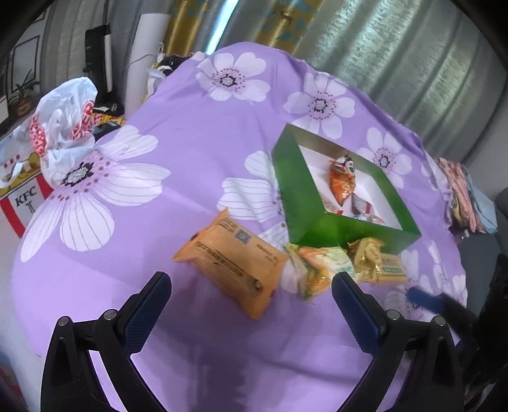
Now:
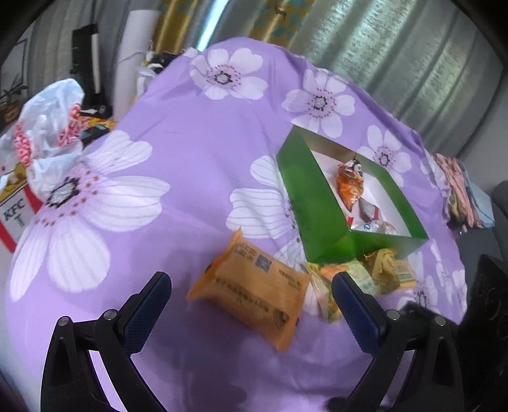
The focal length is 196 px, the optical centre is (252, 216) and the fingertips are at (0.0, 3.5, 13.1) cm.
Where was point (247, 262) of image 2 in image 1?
[228, 233]
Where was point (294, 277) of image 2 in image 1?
[271, 252]
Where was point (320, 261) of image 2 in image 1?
[302, 244]
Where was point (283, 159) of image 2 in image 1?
[276, 155]
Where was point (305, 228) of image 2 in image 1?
[292, 215]
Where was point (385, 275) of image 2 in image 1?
[368, 263]
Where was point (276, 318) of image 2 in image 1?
[249, 284]
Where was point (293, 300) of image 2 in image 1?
[268, 272]
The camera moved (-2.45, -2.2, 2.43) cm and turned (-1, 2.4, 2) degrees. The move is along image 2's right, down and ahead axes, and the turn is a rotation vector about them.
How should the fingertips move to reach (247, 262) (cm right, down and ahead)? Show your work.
Same point in image 1: (228, 233)
Lens distortion: small
Corrected for the turn = (228, 233) rotated by (1, -2.4, -2) degrees = (220, 231)
Shift in y = 231 - 262 = -31 px
Pixels from centre = 231 - 216 = 15 px
Depth = (focal length * move down - pixels from centre * move ahead) / shift = (196 * (-2.2) - 15 * 2.43) / (-31) = (-431.2 - 36.45) / (-31) = -467.65 / (-31) = 15.1 cm
Right of the camera = (x - centre x) * depth / focal length = (247 - 252) * 15.1 / 196 = -0.4 cm
Down from the camera = (y - centre y) * depth / focal length = (262 - 216) * 15.1 / 196 = 3.5 cm
From the fingertips = (right, down, depth) - fingertips = (-0.4, 3.5, 15.1) - (0.0, 3.5, 13.1) = (-0.4, 0.0, 2.0) cm
Is that point where the fingertips would close? no
